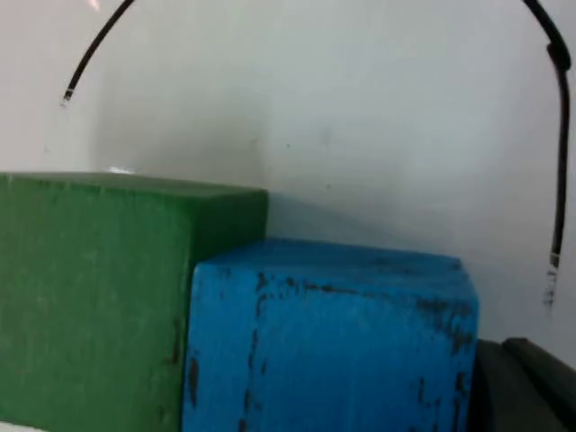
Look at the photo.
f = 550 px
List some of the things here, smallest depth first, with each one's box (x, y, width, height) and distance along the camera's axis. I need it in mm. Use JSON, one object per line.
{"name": "blue wooden block", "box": [183, 240, 296, 192], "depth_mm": 93}
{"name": "green wooden block", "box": [0, 175, 267, 257], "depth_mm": 102}

